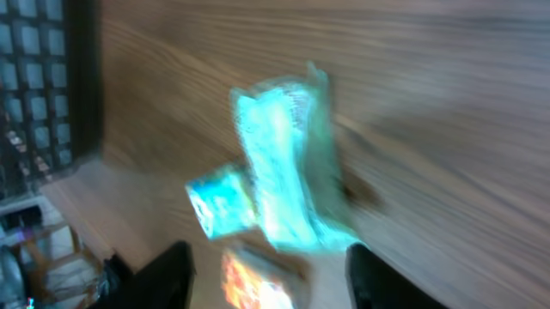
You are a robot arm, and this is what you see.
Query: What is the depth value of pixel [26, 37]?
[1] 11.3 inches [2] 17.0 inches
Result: 1
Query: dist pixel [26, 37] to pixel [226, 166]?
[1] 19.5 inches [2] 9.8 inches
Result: 2
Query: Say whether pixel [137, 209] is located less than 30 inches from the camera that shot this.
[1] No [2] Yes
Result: 2
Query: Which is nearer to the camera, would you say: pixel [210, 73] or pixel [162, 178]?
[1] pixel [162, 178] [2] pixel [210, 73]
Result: 2
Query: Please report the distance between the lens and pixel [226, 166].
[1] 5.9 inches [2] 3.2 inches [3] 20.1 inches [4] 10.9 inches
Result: 4
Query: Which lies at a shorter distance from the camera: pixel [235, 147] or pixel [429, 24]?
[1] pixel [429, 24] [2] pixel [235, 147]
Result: 1
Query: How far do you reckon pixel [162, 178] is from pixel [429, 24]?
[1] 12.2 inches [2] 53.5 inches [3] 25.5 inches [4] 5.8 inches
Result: 1
